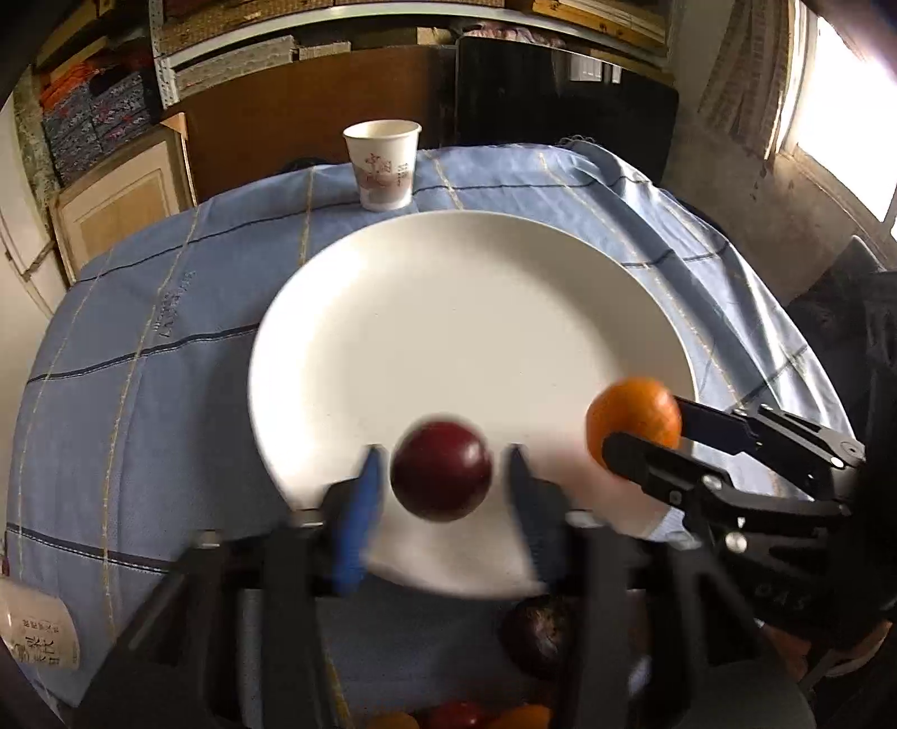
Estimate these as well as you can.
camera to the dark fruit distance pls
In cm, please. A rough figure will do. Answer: 11
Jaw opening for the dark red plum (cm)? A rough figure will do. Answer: 4
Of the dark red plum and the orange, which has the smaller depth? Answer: dark red plum
